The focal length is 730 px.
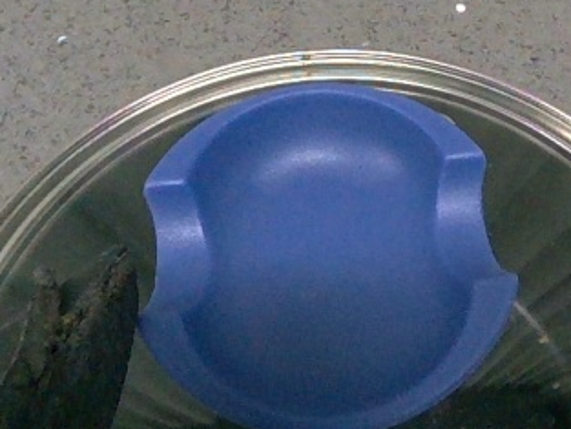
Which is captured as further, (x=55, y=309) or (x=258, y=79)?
(x=258, y=79)

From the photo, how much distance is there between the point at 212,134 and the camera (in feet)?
0.389

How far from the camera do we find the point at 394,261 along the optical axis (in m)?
0.109

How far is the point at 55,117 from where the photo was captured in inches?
12.17

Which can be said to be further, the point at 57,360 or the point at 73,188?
the point at 73,188

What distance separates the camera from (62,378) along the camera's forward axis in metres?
0.085

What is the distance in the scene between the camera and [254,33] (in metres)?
0.329

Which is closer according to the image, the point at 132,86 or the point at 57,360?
the point at 57,360

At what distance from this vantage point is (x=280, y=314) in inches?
4.21

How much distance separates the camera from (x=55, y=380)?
0.083 metres

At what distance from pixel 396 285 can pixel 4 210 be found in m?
0.107

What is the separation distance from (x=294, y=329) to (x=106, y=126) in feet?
0.329

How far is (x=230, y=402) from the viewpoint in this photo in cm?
9.8

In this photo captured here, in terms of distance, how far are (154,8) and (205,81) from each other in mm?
172

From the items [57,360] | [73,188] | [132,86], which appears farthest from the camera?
[132,86]

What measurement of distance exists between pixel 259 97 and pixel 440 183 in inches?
1.31

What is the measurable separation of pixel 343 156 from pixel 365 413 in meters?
0.042

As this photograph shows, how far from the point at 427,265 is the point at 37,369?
55mm

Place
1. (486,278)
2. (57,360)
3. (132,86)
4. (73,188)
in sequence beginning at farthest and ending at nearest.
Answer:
(132,86)
(73,188)
(486,278)
(57,360)

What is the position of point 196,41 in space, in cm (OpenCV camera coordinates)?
(-4.0, -7.8, 32.9)

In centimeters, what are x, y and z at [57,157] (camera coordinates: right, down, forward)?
(-5.5, -1.4, 18.2)

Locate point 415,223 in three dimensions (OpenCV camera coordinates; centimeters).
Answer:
(2.0, 0.1, 11.2)

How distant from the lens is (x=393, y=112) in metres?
0.116
